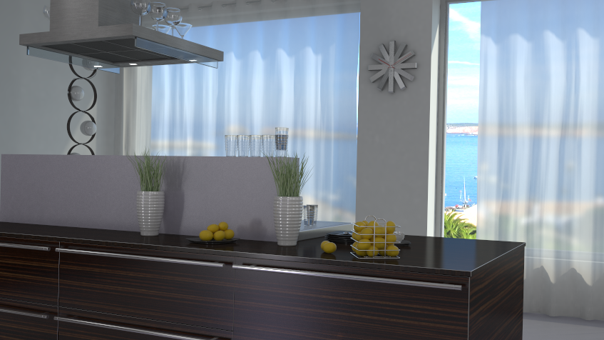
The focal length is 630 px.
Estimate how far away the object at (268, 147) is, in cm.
342.0
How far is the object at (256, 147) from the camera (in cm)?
345.3
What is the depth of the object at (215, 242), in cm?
324.3
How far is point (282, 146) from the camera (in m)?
3.353
